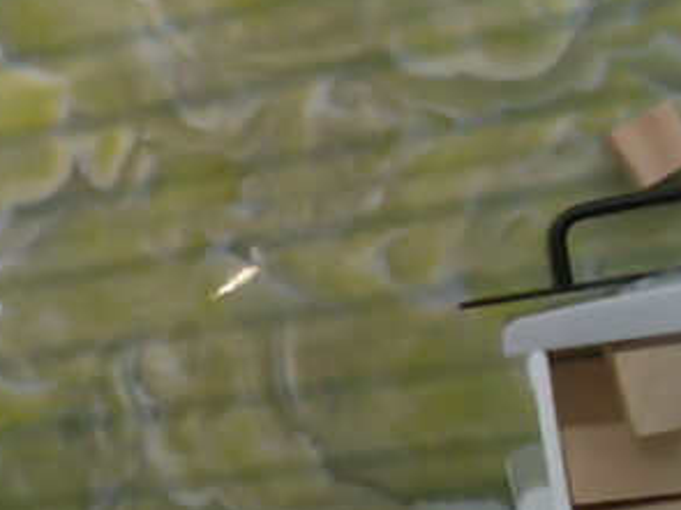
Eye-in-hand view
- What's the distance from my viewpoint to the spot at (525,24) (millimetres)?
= 528
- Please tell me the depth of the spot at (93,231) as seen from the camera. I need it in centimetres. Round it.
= 55
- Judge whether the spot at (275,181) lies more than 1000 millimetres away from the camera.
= no
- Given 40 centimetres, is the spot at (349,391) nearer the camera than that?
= no
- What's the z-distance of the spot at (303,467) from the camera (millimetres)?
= 537
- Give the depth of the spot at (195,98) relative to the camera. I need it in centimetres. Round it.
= 54
